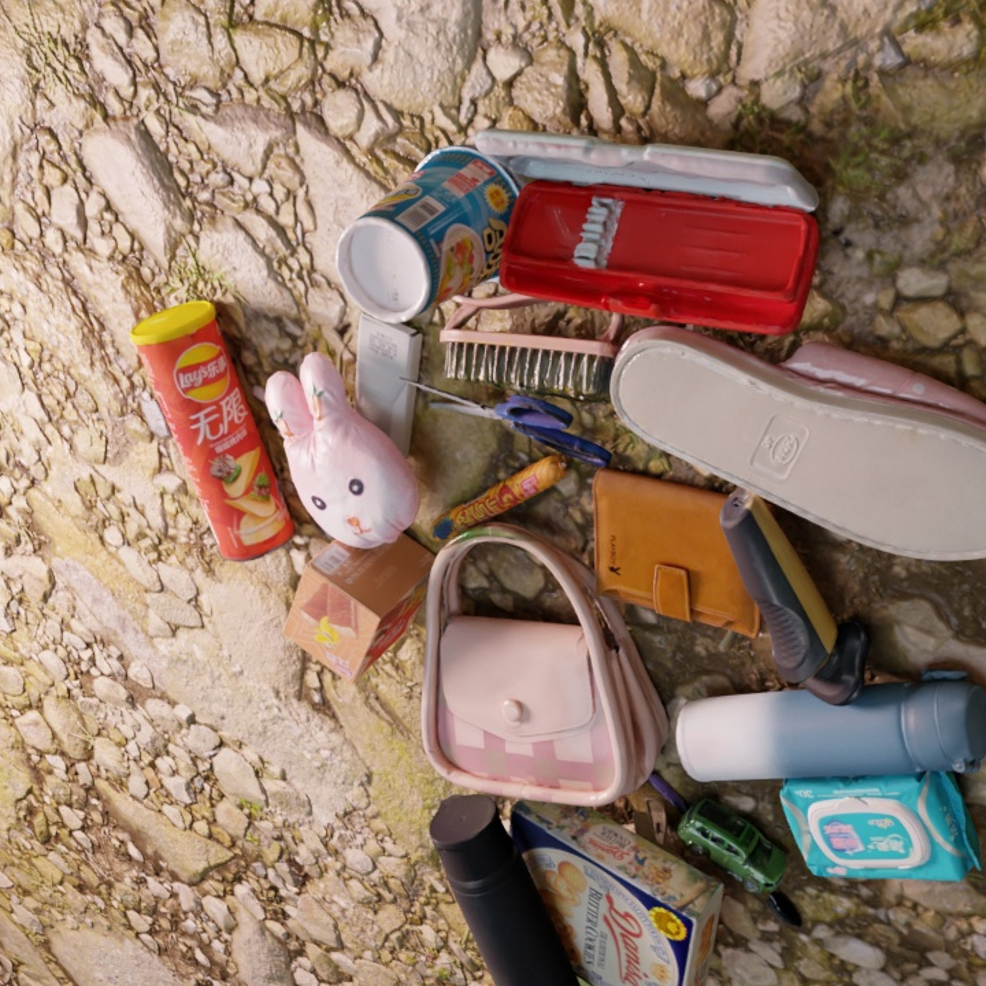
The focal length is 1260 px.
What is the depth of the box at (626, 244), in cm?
74.4
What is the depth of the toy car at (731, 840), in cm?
101.1
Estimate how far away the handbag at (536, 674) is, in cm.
100.5
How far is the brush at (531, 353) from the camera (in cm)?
85.6
